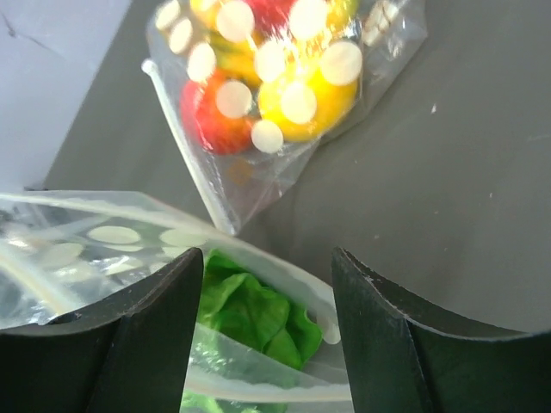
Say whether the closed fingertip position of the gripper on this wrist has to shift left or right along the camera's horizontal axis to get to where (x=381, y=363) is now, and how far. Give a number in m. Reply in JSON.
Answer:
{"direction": "right", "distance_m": 0.030}

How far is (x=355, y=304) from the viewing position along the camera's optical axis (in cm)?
10.7

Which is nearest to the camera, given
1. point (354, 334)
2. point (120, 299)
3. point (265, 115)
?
point (120, 299)

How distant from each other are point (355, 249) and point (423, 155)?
86 millimetres

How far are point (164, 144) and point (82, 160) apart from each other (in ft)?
0.70

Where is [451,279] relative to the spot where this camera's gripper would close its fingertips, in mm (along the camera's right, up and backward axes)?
(120, -26, -72)

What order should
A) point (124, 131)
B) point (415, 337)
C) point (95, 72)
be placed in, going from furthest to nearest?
point (95, 72) > point (124, 131) > point (415, 337)

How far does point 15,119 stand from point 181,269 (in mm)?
699

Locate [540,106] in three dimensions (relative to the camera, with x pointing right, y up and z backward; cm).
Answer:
(17.2, 6.7, -21.7)

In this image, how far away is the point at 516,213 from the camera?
0.688ft

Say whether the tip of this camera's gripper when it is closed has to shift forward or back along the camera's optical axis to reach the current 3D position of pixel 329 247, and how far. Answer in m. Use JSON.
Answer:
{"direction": "forward", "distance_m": 0.125}

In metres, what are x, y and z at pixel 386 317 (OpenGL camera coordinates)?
(0.026, -0.026, -0.080)

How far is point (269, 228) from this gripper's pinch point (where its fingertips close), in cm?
16.3

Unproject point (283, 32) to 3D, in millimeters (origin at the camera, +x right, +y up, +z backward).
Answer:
(6, 129, -245)

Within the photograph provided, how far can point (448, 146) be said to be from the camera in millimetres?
242

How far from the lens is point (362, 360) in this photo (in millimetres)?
100

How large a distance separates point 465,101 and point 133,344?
0.26m

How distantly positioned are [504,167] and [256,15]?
204mm

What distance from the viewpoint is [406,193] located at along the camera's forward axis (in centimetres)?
25.0

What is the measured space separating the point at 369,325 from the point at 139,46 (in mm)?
589

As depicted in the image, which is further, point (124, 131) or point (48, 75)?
point (48, 75)

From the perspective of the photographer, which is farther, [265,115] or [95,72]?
[95,72]

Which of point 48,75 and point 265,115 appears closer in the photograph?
point 265,115

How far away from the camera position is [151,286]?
0.319 ft

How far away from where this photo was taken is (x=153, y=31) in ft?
1.06

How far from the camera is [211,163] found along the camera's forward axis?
0.28 m

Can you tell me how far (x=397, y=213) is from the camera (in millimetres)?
251
